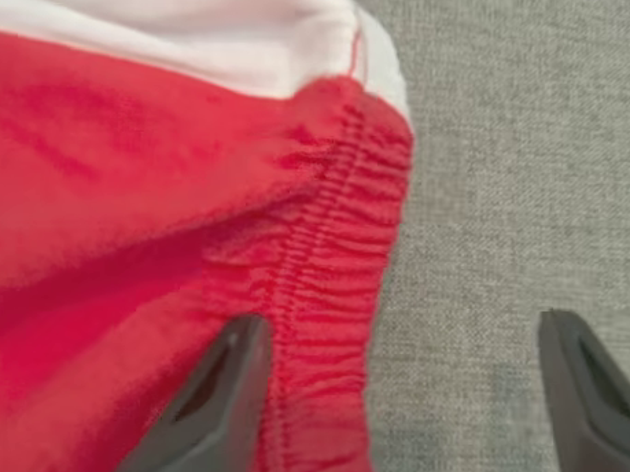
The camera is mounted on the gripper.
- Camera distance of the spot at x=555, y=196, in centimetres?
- 15 centimetres
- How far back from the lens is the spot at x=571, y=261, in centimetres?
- 15 centimetres
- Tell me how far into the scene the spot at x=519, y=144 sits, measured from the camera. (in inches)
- 6 inches
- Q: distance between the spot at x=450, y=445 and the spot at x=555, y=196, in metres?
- 0.06 metres
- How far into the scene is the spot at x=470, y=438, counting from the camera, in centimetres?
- 14 centimetres
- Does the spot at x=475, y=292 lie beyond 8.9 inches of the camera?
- No
